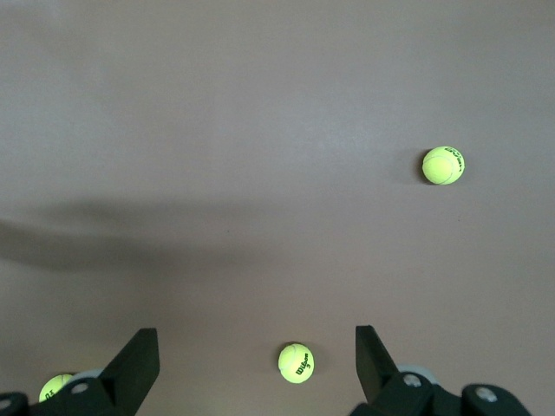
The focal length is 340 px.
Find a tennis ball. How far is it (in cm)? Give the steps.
Location: (444, 162)
Opposite edges: (443, 146), (443, 184)
Span in the image = 184 - 146 = 38 px
Physical span: about 6.3 cm
Depth = focal length * physical span / span in the image = 340 * 6.3 / 38 = 56.4 cm
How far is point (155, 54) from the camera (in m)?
0.584
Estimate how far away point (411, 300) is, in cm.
64.9
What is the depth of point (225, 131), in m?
0.603
